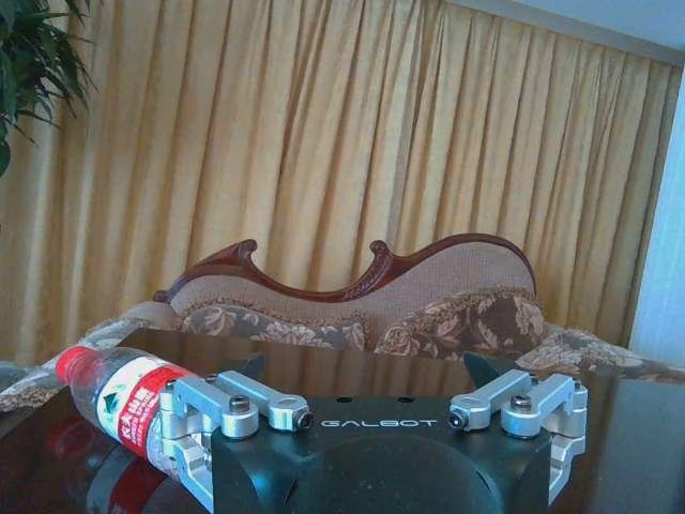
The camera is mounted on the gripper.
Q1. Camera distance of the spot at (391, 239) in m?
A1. 2.38 m

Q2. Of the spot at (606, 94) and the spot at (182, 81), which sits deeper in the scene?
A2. the spot at (606, 94)

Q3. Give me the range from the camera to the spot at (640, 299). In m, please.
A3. 2.28 m

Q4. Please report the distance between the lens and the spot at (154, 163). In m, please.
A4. 2.15 m

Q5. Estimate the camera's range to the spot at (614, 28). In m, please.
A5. 2.22 m

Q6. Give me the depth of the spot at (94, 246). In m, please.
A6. 2.12 m

